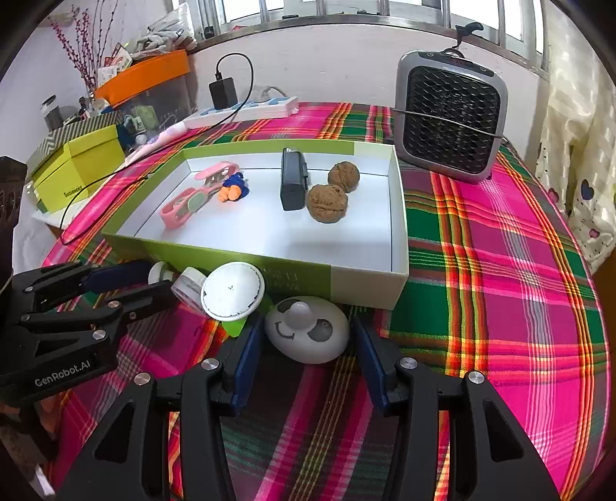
Could you tell me how far apart the spot at (x=192, y=349) and the spot at (x=166, y=160) really are? (Unit: centimetres) Answer in a sentence.

A string stretched from the spot at (x=192, y=349) to the spot at (x=166, y=160) would measure 33.3 cm.

Checking: how far is the spot at (x=295, y=454) from my camera right now? (Unit: centimetres) Answer in a sentence.

In camera coordinates, the spot at (x=295, y=454) has a depth of 8.5 cm.

Would you say the spot at (x=166, y=160) or the spot at (x=150, y=288) is farther from the camera? Answer in a sentence.

Measured from the camera, the farther of the spot at (x=166, y=160) and the spot at (x=150, y=288) is the spot at (x=166, y=160).

Distance of the spot at (x=150, y=288) relative to the spot at (x=126, y=130)? (Unit: centimetres) Answer in a sentence.

Between the spot at (x=126, y=130) and the spot at (x=150, y=288), the distance is 63.8 cm.

what's the real distance the spot at (x=418, y=137) to the spot at (x=295, y=454)
(Unit: centimetres) Answer in a sentence.

The direct distance between the spot at (x=418, y=137) and the spot at (x=295, y=454) works out to 26.7 cm.

